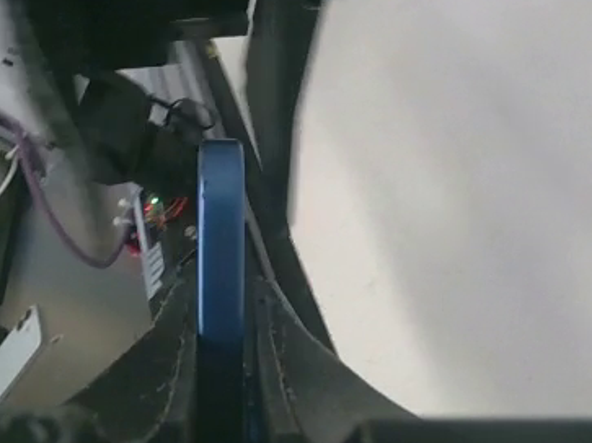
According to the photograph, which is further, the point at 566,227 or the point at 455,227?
the point at 455,227

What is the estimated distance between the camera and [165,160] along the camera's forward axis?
585 mm

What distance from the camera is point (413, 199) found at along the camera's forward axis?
44.2cm

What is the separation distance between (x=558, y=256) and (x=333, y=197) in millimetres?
178

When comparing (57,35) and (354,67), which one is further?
(354,67)

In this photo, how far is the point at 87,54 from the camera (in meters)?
0.214

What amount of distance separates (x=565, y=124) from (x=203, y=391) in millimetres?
345

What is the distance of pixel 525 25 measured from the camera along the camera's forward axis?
437 mm

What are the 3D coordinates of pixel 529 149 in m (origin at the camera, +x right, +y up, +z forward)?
(0.140, 0.044, 0.399)

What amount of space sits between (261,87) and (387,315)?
0.229 m

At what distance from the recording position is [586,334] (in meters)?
0.336

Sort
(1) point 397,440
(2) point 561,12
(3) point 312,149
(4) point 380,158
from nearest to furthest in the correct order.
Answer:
(1) point 397,440 < (2) point 561,12 < (4) point 380,158 < (3) point 312,149

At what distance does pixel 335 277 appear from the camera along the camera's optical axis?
46.0 cm

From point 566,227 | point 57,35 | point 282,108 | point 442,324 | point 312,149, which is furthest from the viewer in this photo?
point 312,149

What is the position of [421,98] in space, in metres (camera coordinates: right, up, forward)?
(0.090, 0.089, 0.472)

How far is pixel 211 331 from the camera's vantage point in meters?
0.108

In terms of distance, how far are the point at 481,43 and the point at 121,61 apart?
30.2 centimetres

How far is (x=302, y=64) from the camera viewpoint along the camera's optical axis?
0.700 feet

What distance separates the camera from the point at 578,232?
0.359 meters

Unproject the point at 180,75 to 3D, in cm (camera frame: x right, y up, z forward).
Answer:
(-13.6, 17.1, 73.5)

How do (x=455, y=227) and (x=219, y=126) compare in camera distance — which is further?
(x=219, y=126)

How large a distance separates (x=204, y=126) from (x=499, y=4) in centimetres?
30.4

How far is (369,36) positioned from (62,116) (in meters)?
0.391
